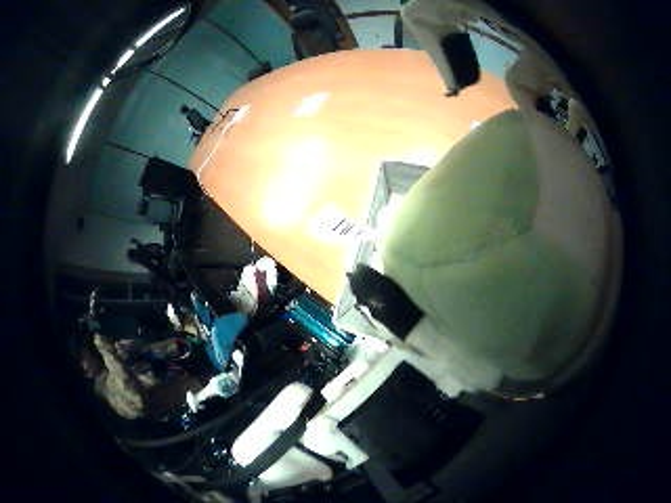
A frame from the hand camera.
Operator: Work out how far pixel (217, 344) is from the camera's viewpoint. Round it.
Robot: Approx. 48 cm.
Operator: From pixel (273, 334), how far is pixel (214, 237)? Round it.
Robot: Approx. 251 cm.
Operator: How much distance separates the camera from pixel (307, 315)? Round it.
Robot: Approx. 53 cm.
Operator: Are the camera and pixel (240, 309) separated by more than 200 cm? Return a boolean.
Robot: False
